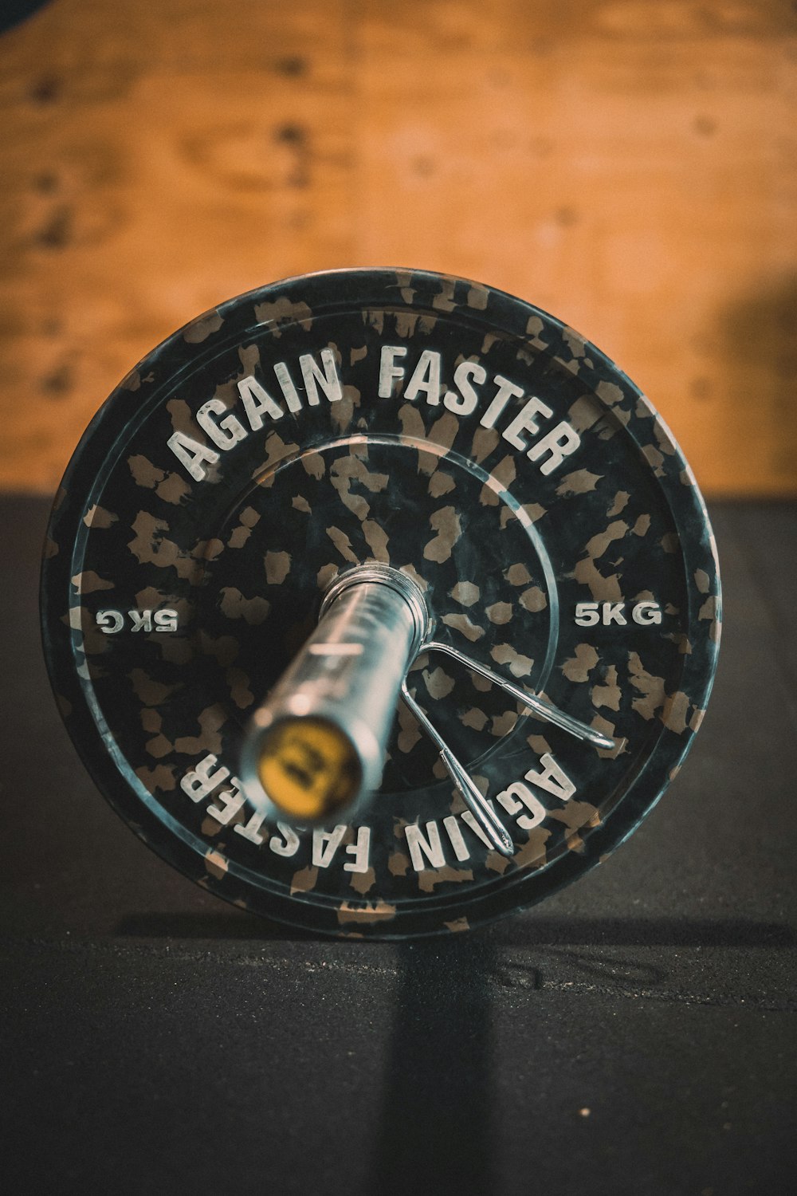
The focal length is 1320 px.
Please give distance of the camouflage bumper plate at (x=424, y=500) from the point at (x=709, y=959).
14.9 in
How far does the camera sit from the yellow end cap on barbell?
24.6 in
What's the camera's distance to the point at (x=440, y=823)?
33.3 in
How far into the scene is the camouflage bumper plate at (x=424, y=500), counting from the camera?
32.4 in
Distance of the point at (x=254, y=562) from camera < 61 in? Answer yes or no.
yes
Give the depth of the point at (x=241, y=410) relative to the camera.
32.1 in
